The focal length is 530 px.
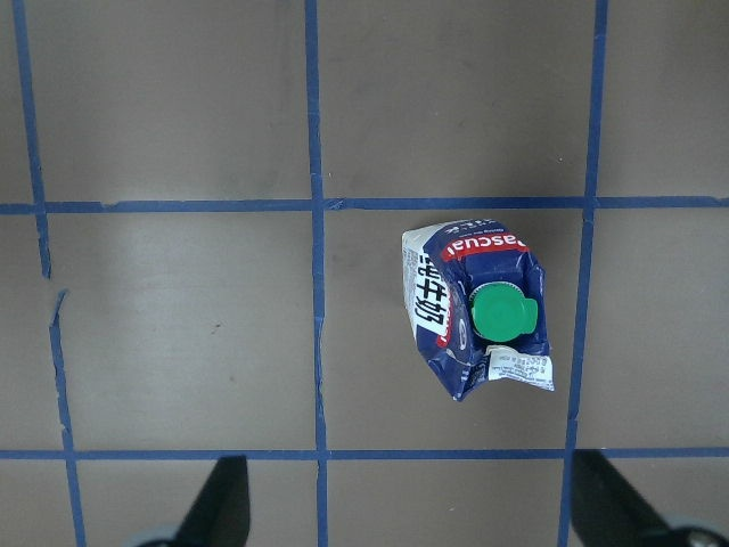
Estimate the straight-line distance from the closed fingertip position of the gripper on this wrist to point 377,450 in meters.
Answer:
0.366

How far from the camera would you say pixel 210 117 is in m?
0.448

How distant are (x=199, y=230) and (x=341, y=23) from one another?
0.700 ft

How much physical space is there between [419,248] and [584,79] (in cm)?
21.6

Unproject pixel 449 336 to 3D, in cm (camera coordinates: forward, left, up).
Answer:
(32.5, -4.8, -4.1)

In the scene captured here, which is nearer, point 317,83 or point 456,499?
point 317,83

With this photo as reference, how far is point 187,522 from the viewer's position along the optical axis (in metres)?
0.111

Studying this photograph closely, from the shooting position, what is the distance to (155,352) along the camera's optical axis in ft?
1.605

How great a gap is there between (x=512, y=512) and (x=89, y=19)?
0.588m

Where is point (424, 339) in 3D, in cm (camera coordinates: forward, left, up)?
(35.9, -3.6, -4.7)

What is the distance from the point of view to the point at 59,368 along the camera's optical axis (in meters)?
0.493

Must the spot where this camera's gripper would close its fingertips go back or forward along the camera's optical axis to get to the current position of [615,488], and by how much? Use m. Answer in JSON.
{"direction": "back", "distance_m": 0.038}

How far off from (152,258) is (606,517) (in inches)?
17.15

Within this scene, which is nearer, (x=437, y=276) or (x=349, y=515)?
(x=437, y=276)

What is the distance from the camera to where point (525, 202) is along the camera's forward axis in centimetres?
46.0

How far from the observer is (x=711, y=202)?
0.459m

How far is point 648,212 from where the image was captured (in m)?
0.461

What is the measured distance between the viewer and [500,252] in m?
0.298

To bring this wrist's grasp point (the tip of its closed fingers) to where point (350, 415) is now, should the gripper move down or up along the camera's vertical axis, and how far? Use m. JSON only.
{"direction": "down", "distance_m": 0.078}

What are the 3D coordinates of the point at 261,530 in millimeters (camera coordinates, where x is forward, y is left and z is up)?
(525, 110, -260)

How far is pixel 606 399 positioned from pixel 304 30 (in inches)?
16.82

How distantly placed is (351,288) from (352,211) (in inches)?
2.75

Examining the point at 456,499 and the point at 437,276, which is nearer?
the point at 437,276

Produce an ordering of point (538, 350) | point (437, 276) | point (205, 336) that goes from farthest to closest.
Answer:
point (205, 336) > point (437, 276) > point (538, 350)

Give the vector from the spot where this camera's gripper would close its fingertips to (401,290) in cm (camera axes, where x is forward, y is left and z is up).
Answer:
(31.7, -1.6, 4.2)

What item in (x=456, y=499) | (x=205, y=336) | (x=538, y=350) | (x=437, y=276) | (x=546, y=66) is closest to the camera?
(x=538, y=350)

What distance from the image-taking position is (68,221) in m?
0.466
